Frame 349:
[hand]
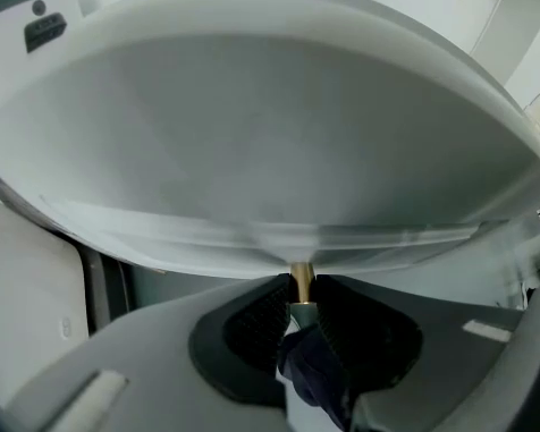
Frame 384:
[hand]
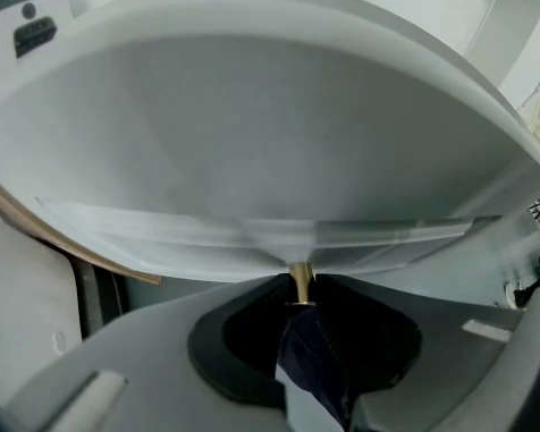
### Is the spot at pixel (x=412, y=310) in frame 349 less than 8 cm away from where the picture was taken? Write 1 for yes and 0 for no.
1

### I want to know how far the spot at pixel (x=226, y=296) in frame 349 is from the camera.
About 7.0 cm.

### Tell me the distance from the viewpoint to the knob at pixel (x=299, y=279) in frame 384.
About 10.1 cm.

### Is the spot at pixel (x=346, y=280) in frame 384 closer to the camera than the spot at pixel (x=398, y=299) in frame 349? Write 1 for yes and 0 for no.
0

